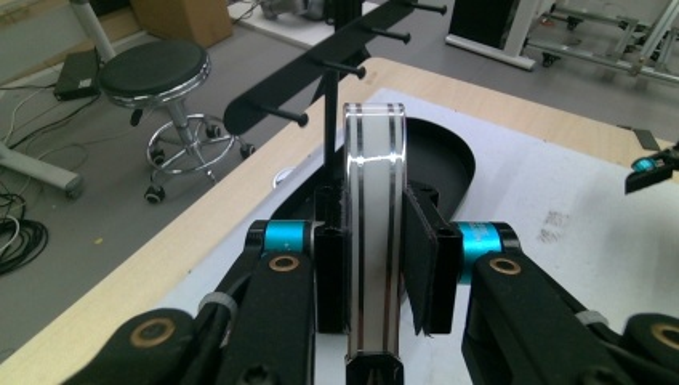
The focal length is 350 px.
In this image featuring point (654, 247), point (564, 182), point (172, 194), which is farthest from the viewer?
point (172, 194)

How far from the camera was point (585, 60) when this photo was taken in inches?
72.80

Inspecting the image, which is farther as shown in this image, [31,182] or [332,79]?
[31,182]

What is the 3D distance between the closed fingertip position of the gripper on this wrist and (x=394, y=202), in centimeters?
2.3

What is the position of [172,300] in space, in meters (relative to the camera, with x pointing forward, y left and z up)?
(0.331, 0.160, -0.103)

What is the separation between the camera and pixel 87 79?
1762mm

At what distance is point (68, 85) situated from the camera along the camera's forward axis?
1728mm

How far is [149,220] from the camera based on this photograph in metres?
1.196

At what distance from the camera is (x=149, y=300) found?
13.72 inches

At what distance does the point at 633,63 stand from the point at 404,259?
92.53 inches

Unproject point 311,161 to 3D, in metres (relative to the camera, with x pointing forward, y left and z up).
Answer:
(0.459, 0.037, 0.041)

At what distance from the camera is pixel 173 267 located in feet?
1.229

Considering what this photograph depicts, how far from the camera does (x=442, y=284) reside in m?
0.076

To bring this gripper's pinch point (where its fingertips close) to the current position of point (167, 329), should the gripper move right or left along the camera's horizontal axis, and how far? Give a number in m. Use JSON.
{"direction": "left", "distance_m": 0.037}

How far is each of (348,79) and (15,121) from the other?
1823 millimetres

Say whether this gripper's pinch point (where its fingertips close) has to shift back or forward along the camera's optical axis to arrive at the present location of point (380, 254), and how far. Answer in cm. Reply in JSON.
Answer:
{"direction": "back", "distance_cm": 2.4}

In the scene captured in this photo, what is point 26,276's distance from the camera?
105.5 centimetres

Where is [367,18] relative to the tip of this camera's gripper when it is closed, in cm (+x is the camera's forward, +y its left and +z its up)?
(17.7, -1.4, 15.3)

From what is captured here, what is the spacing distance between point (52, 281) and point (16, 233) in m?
0.248

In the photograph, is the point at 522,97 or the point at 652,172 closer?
the point at 652,172

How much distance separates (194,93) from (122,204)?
758 mm

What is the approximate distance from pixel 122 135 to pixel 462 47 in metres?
1.852

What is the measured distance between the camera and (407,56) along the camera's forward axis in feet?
6.548

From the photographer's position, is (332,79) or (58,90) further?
(58,90)

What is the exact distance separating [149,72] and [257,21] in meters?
1.556

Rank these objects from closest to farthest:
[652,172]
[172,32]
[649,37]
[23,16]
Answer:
[652,172]
[23,16]
[649,37]
[172,32]

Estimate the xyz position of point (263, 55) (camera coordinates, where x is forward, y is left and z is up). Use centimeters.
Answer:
(202.9, 44.7, 80.3)
